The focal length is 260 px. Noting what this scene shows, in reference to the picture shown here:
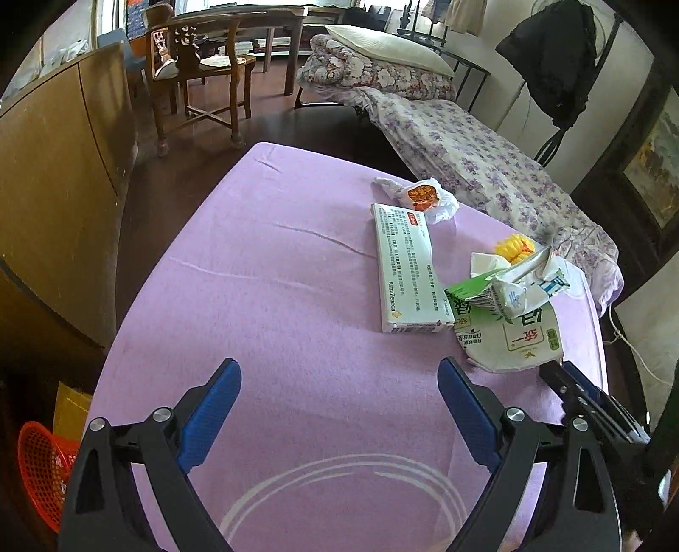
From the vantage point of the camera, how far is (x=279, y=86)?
1614 millimetres

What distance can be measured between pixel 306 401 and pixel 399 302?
80 millimetres

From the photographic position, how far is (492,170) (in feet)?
2.156

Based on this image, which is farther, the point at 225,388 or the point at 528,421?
the point at 225,388

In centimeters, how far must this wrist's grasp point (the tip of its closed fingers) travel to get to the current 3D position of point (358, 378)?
2.6

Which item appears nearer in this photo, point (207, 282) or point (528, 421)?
point (528, 421)

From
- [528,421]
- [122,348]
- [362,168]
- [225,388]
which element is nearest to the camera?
[528,421]

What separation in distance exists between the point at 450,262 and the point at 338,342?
122 millimetres

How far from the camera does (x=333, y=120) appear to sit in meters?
1.354

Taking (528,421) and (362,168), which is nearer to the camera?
(528,421)

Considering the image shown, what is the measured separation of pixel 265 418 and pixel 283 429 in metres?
0.012

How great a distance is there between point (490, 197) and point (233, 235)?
27.30 inches

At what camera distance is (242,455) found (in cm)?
11.1

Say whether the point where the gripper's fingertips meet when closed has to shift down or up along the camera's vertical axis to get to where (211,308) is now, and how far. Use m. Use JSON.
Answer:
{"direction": "up", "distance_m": 0.022}

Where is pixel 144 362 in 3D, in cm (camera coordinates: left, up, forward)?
(12.1, -4.6, 12.2)

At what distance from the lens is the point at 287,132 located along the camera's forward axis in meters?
1.199

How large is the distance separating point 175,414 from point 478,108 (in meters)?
2.009

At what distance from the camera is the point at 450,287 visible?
17.8 cm

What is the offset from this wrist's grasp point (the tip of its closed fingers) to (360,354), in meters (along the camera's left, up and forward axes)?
(-0.012, -0.005, 0.023)

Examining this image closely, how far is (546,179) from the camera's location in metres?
0.802

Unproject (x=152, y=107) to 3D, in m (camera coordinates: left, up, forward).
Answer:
(0.878, 0.845, 0.748)

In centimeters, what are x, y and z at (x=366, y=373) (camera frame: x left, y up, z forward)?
(-1.5, -5.1, 14.8)

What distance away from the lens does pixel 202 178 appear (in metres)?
0.916

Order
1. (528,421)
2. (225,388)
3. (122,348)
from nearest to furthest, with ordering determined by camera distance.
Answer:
(528,421) → (225,388) → (122,348)

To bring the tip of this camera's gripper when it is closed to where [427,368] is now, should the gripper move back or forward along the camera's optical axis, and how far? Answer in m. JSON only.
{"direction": "forward", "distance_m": 0.026}

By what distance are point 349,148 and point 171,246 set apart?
1236 mm

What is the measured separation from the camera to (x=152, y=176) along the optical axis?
34.99 inches
